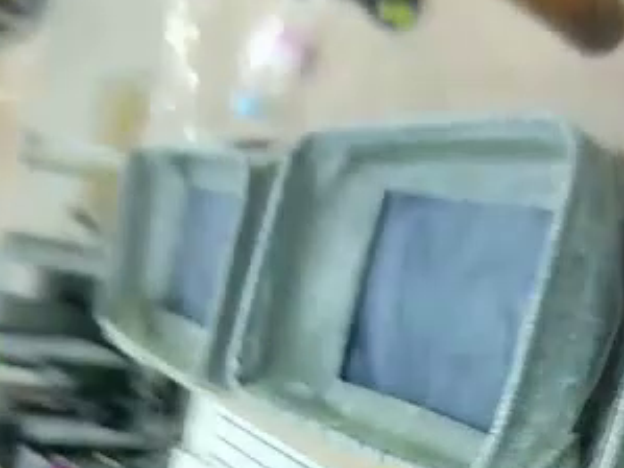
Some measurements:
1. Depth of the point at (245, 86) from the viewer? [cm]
Around 86.1 centimetres.
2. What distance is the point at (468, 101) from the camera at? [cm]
Around 59.7 centimetres.
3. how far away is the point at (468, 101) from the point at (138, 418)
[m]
Around 2.029 metres.
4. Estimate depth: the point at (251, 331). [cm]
Around 61.1 centimetres.
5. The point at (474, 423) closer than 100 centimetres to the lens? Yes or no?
Yes.
